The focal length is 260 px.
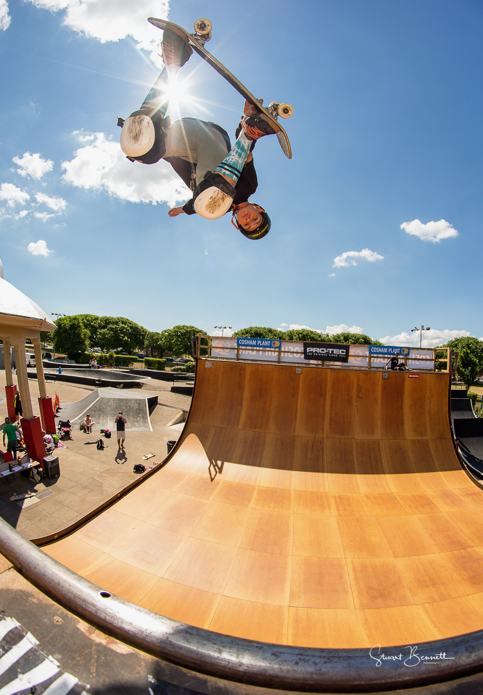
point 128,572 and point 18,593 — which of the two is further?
point 128,572

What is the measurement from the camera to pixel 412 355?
35.8 ft

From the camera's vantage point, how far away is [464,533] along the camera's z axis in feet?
19.0

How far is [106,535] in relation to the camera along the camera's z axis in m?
5.59

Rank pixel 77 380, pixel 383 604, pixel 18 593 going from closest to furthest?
1. pixel 18 593
2. pixel 383 604
3. pixel 77 380

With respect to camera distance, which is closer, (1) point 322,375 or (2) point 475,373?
(1) point 322,375

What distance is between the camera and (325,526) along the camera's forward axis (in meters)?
5.79

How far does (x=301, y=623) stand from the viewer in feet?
13.5

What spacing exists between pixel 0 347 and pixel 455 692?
5194cm

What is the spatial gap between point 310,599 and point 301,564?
0.57 meters

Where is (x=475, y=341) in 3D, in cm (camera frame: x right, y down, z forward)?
(4628, -123, 5112)

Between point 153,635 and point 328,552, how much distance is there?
16.9 feet

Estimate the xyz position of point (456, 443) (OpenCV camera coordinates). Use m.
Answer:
(7.27, 3.23, 8.75)

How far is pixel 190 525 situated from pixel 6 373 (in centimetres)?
1361

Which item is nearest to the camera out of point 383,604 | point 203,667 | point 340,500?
point 203,667

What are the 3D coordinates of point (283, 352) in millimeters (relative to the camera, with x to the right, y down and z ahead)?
(1602, 180, 9875)

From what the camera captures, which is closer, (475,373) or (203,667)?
(203,667)

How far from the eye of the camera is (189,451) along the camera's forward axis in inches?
326

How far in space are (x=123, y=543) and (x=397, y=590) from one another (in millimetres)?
5303

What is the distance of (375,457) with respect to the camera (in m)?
7.78

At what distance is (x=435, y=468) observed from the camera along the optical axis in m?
7.81

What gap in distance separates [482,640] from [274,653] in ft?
3.98

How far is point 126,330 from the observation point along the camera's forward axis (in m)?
65.4
